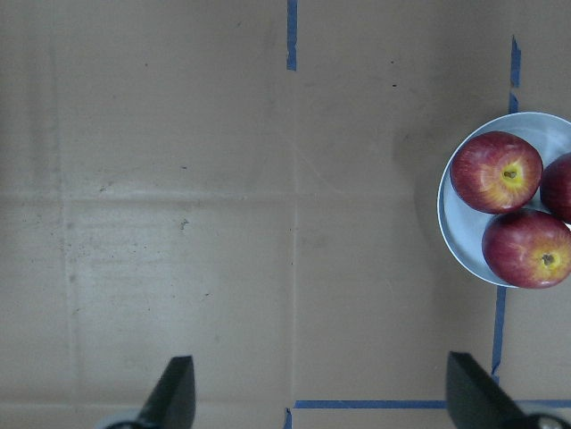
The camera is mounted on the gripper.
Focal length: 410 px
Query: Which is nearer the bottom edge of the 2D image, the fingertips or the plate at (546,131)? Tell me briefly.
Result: The fingertips are closer to the bottom edge than the plate at (546,131).
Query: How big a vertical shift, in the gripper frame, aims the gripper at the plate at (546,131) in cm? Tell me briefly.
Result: Should be 11.7 cm up.
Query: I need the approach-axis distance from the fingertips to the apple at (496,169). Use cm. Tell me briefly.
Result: 22.6 cm from the fingertips.
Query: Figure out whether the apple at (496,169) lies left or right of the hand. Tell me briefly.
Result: I'm going with right.
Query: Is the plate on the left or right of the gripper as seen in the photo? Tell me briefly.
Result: Right, that's it.
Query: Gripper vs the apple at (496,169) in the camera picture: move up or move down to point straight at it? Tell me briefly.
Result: Nudge it up.
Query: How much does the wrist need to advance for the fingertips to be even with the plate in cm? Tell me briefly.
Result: Around 28.9 cm to go.
